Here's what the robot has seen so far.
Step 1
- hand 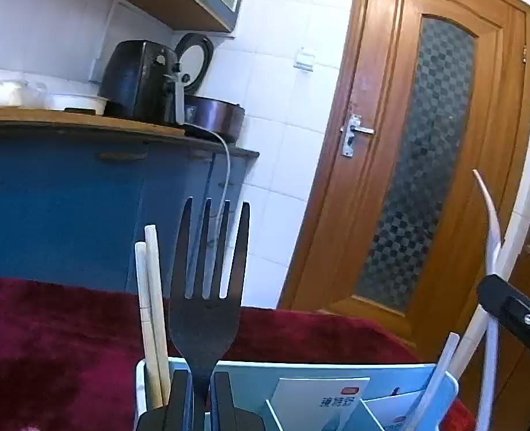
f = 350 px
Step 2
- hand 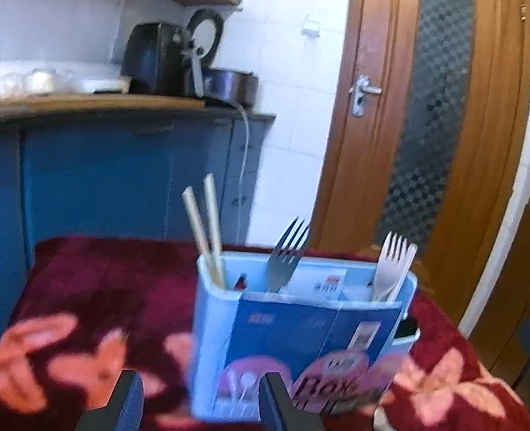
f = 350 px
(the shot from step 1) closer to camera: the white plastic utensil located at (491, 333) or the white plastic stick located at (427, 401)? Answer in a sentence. Depth-wise, of the white plastic utensil located at (491, 333) and the white plastic stick located at (427, 401), the nearer is the white plastic utensil.
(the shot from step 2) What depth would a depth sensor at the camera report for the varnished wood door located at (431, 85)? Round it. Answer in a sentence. The camera sees the varnished wood door located at (431, 85) at a depth of 53 inches.
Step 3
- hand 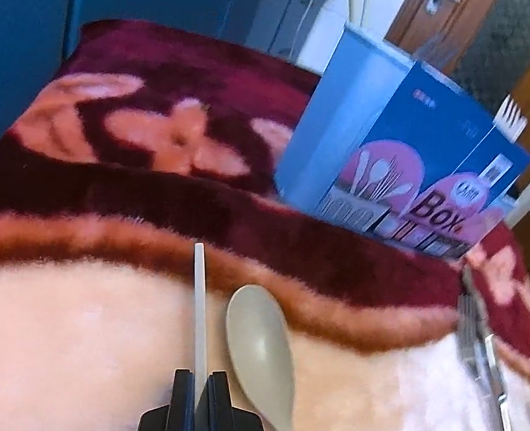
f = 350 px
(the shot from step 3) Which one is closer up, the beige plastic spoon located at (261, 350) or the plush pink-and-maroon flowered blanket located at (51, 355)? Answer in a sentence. Between the beige plastic spoon located at (261, 350) and the plush pink-and-maroon flowered blanket located at (51, 355), the one closer to the camera is the plush pink-and-maroon flowered blanket.
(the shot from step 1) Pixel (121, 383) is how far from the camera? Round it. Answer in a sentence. Pixel (121, 383) lies at roughly 10 inches from the camera.
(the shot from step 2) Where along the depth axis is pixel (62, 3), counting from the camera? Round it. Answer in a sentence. The estimated depth of pixel (62, 3) from the camera is 35 inches.
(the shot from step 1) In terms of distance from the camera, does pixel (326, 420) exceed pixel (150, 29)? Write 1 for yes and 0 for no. 0
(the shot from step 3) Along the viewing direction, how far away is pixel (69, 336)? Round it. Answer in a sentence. The distance between the lens and pixel (69, 336) is 4 inches.
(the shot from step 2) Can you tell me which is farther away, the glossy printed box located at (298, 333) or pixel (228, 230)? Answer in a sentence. Seen from the camera, of the glossy printed box located at (298, 333) and pixel (228, 230) the further one is pixel (228, 230).
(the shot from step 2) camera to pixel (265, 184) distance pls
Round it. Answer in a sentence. Pixel (265, 184) is at a depth of 66 inches.
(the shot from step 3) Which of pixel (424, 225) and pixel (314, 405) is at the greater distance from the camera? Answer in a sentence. Comparing how far pixel (424, 225) and pixel (314, 405) are from the camera, the farther is pixel (424, 225).
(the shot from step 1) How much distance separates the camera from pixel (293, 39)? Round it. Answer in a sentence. From the lens, pixel (293, 39) is about 56 inches away.
